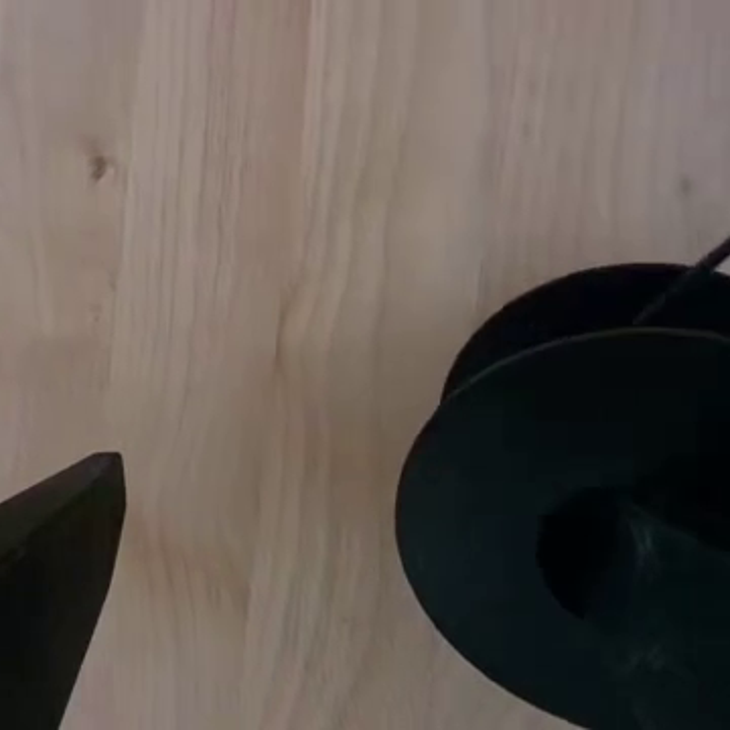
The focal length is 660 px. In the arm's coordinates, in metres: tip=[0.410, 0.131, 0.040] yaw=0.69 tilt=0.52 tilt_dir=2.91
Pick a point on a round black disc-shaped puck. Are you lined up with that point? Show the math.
Round black disc-shaped puck: at (651, 516)
Where the gripper would land: (386, 464)
Offset right in the picture ≈ 0.044 m
Offset up in the picture ≈ -0.002 m
Picture right, in the arm's axes = (cos(yaw), sin(yaw)) = (cos(0.69), sin(0.69)) = (0.771, 0.637)
Picture up, in the arm's axes = (-sin(yaw), cos(yaw)) = (-0.637, 0.771)
Move = offset right × picture right + offset up × picture up = 0.044 × (0.771, 0.637) + (-0.002) × (-0.637, 0.771) = (0.035, 0.026) m
Target = tip + move = (0.410, 0.131) + (0.035, 0.026) = (0.445, 0.157) m
Length of the move = √(0.035² + 0.026²) = 0.044 m
Lined up (within 0.02 m)? 0.044 ≥ 0.02, so no
